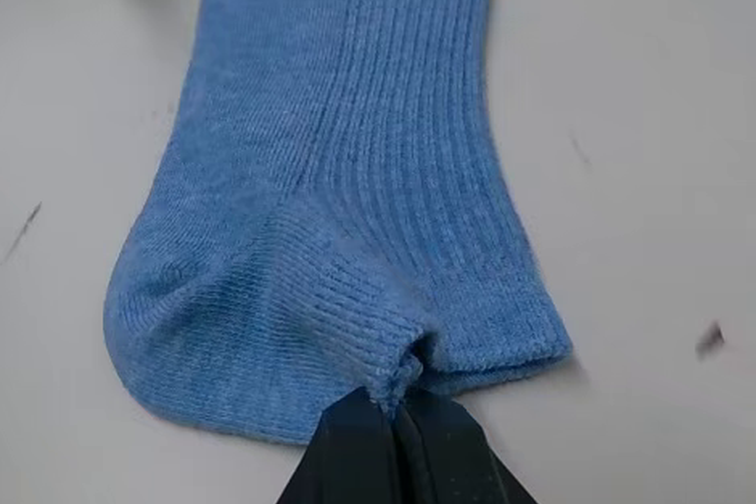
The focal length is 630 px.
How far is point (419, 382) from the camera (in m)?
0.103
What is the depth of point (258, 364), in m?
0.113
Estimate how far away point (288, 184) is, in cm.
13.2
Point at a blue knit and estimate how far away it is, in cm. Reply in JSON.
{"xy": [325, 245], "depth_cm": 11.4}
